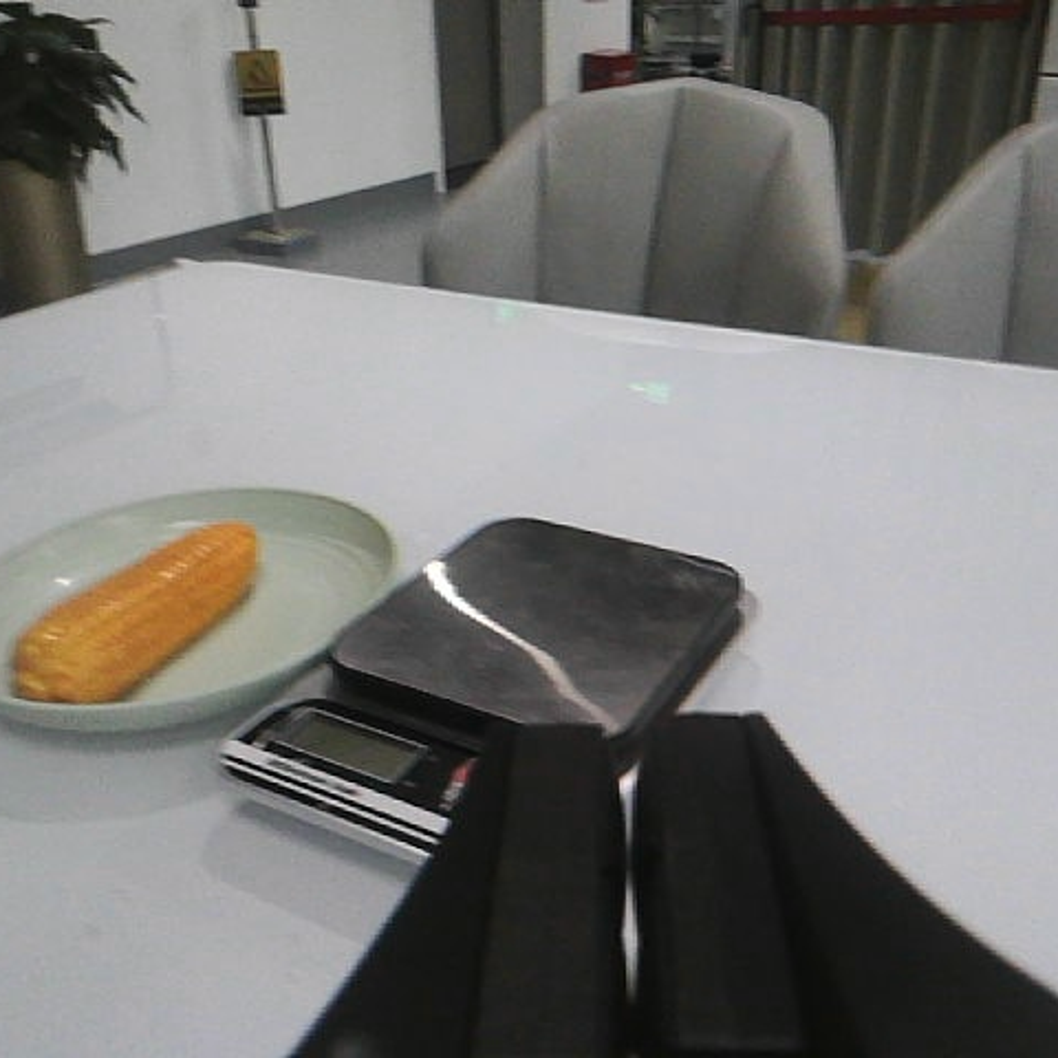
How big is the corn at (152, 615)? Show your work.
True size ≈ 12.2 cm
Edges: (16, 691), (257, 557)
Apparent size = √((257 − 16)² + (691 − 557)²) = 276 px
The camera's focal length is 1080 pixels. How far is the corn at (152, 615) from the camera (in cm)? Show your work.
Distance from the camera = focal length × true size ÷ apparent size = 1080 × 12.2 ÷ 276 = 47.7 cm
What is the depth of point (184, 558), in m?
0.491
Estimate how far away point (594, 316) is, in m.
0.981
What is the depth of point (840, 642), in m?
0.500
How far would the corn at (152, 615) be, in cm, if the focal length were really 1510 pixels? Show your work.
Distance from the camera = focal length × true size ÷ apparent size = 1510 × 12.2 ÷ 276 = 66.7 cm
